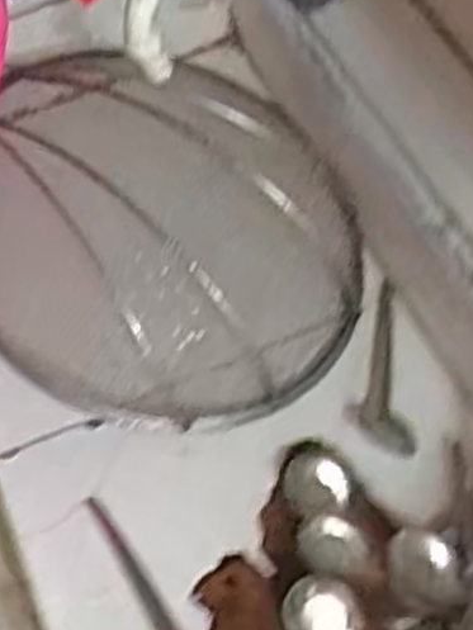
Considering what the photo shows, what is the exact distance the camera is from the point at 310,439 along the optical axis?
64.9 centimetres

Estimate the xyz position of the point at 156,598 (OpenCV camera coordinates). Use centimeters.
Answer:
(-4.9, 17.5, 60.0)

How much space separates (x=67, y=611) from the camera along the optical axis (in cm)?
61.1

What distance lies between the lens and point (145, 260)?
629mm

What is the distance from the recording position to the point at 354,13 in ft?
2.33

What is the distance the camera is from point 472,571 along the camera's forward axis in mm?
591

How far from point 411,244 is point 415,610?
283mm

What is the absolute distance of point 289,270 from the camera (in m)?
0.73

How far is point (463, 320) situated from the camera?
0.70 metres

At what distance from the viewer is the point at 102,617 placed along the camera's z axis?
60.4 cm

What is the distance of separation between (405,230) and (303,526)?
0.25m

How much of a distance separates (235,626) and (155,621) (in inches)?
1.96

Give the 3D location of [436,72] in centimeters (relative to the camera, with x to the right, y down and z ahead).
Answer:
(13.1, -15.6, 66.1)

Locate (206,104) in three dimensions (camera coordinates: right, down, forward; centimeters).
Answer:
(-2.0, -13.9, 68.2)

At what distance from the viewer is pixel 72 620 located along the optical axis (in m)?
0.61
